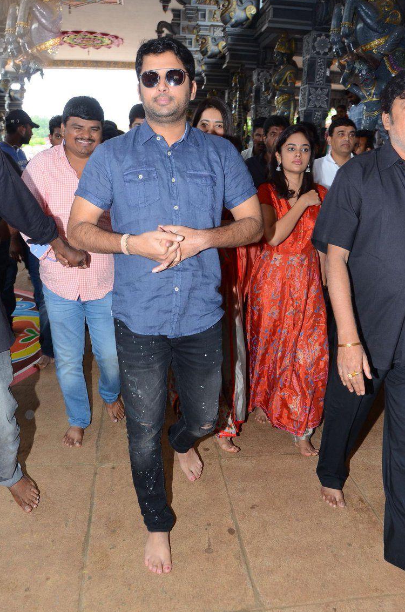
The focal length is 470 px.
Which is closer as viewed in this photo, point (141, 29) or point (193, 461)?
point (193, 461)

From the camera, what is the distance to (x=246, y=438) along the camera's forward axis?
9.59 ft

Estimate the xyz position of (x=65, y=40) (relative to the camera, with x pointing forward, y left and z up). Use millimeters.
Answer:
(17044, 4955, 9578)

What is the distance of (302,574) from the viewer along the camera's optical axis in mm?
1913

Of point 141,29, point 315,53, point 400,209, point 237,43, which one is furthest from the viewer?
point 141,29

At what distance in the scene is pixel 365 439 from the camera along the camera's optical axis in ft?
9.65

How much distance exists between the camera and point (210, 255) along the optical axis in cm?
183

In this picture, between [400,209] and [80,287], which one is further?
[80,287]

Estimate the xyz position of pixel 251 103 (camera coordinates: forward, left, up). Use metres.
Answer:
(8.85, -0.93, 3.80)

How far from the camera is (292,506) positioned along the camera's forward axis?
7.60ft

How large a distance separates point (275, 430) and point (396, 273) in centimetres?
155

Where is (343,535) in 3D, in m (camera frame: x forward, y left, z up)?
(2.14, -0.64, -1.05)

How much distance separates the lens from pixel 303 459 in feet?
8.90

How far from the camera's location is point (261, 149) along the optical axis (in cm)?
545

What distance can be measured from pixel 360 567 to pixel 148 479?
97 centimetres

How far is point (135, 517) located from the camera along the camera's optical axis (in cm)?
223

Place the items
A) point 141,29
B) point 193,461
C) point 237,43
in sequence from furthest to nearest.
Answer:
point 141,29, point 237,43, point 193,461

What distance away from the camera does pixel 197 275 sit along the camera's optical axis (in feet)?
5.83

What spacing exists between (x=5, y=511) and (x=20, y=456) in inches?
18.4

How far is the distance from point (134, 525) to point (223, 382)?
0.95 meters

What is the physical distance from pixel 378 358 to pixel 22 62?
9.62 m

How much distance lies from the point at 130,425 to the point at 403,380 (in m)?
1.13

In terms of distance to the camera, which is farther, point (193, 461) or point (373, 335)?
point (193, 461)
